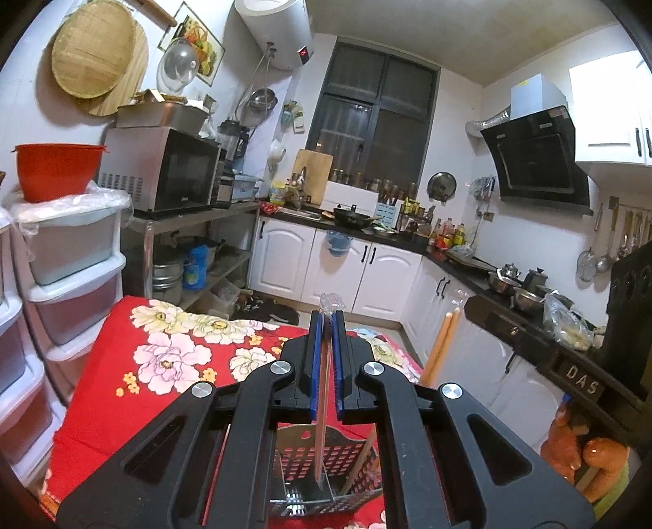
At which pixel can you see the microwave, and how far away, in metres?
(163,171), 0.595 meters

For this image, determine the depth of the surface at (224,197). (Unit: metres) Digits only.
1.113

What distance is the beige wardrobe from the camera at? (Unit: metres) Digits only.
no beige wardrobe in view

